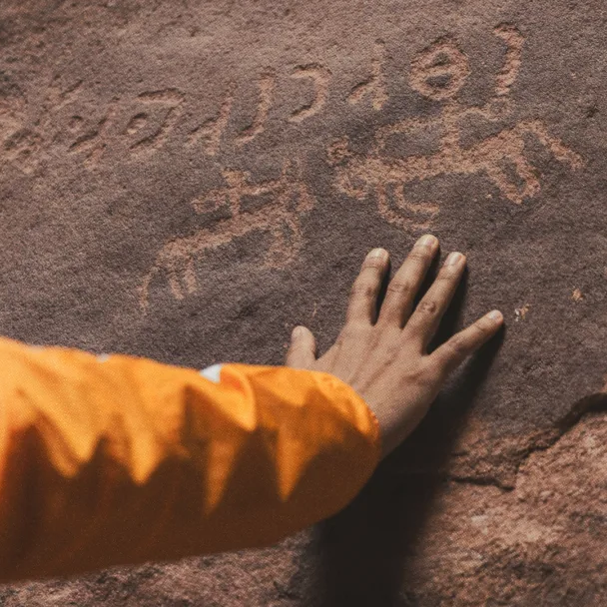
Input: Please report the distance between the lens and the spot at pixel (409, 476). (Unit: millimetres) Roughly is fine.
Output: 1198 mm
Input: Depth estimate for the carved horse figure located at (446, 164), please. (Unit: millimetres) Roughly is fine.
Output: 1253 mm
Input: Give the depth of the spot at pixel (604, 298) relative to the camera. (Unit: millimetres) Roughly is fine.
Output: 1169 mm
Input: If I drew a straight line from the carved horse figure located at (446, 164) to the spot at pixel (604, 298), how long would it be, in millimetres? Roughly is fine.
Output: 192 mm
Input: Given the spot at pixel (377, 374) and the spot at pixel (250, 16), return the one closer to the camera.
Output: the spot at pixel (377, 374)
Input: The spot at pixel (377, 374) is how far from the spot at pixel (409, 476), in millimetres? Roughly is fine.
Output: 106 mm
